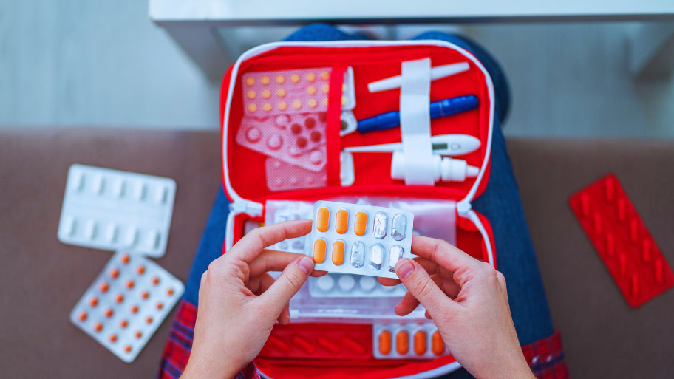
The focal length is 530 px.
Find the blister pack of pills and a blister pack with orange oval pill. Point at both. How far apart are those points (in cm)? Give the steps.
Blister pack of pills: pixel (116, 210), depth ≈ 51.0 cm
Blister pack with orange oval pill: pixel (126, 304), depth ≈ 51.2 cm
Gap across the image ≈ 9.0 cm
Depth gap = 51.2 − 51.0 = 0.2 cm
Total distance = √(gap across the image² + depth gap²) = √(9.0² + 0.2²) = 9.0 cm
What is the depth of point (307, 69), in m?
0.422
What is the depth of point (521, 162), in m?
0.500
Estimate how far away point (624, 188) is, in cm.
48.9
